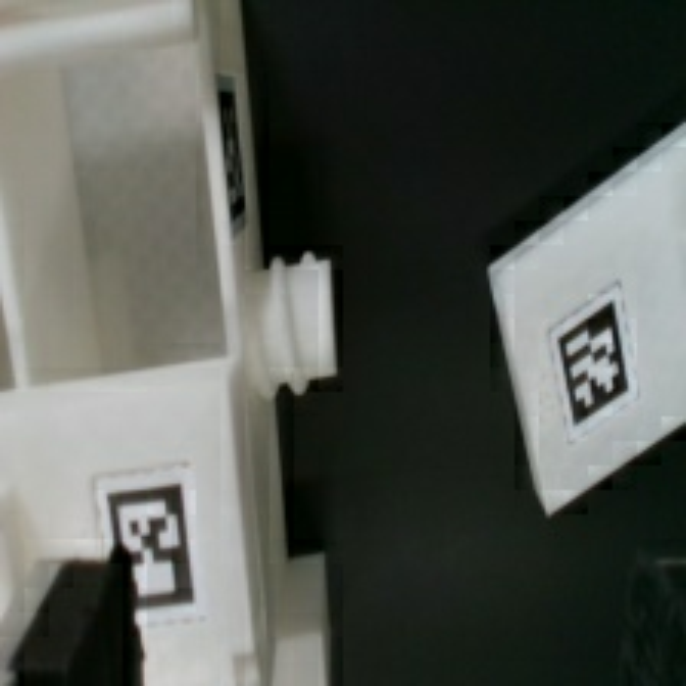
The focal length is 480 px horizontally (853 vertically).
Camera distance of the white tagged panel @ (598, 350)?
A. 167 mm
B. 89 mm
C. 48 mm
A
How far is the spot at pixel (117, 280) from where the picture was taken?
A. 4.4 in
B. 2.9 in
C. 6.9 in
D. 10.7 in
C
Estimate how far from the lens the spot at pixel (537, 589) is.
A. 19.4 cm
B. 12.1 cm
A
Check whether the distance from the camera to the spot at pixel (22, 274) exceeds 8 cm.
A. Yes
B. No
A
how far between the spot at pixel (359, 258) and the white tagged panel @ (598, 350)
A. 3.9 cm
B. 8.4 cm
B
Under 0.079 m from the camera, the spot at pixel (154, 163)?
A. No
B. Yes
A
